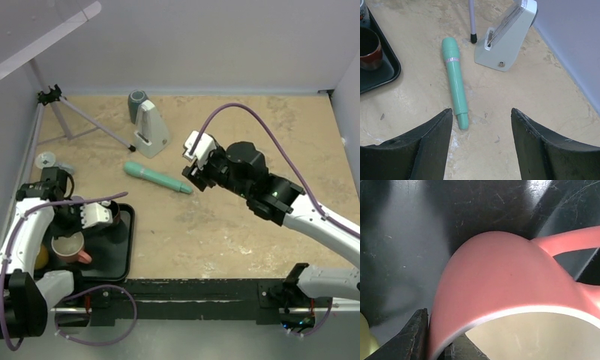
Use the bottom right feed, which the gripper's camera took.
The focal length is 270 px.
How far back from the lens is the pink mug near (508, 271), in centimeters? 11.5 centimeters.
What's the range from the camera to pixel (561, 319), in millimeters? 143 millimeters.
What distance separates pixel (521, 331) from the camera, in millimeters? 161 millimeters.
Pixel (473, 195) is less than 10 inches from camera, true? Yes.
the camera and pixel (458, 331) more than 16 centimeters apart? No.
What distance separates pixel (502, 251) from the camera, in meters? 0.134 meters.
